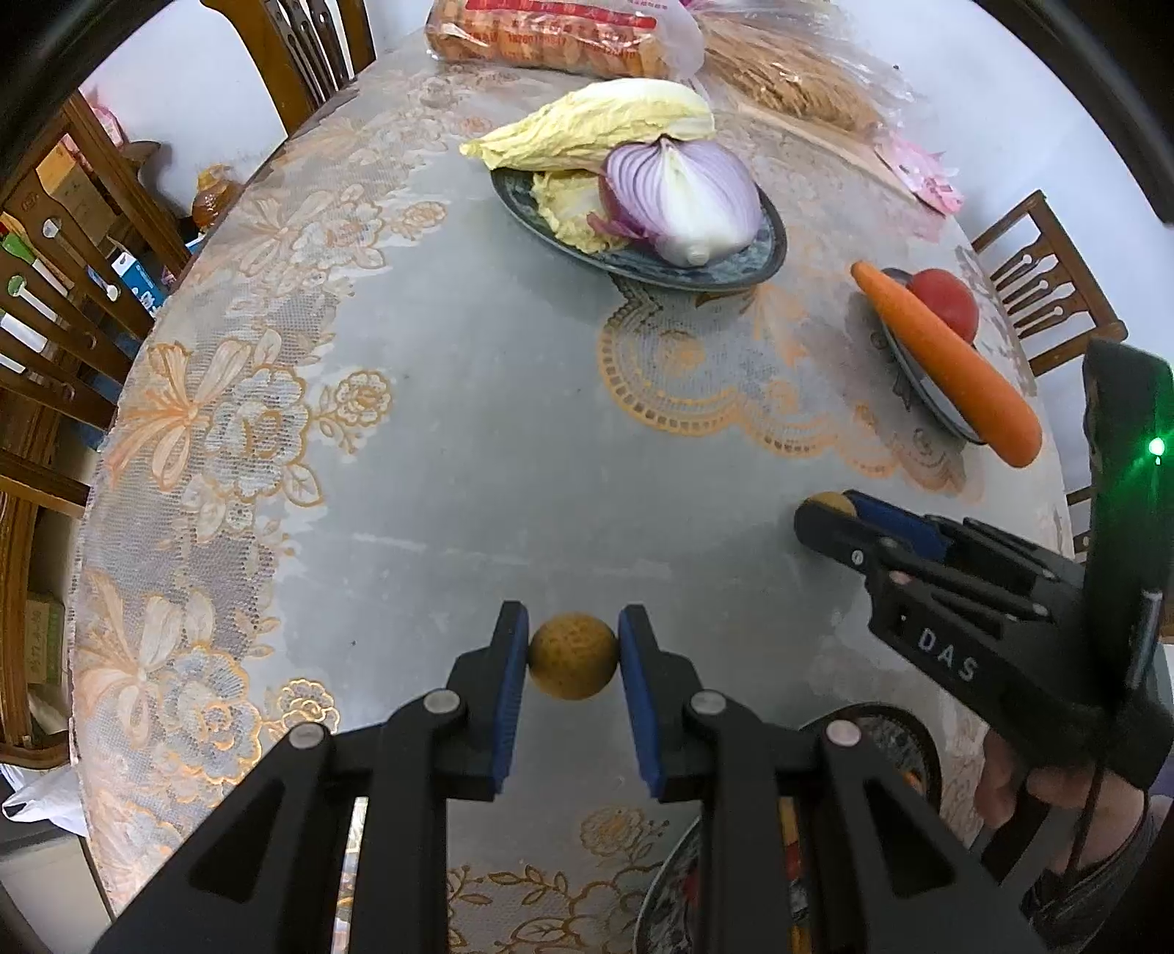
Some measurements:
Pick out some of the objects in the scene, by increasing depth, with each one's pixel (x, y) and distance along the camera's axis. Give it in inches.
- halved purple onion: [697, 203]; 6.7 in
- dark patterned plate: [750, 267]; 8.2 in
- dark patterned plate: [941, 406]; 8.8 in

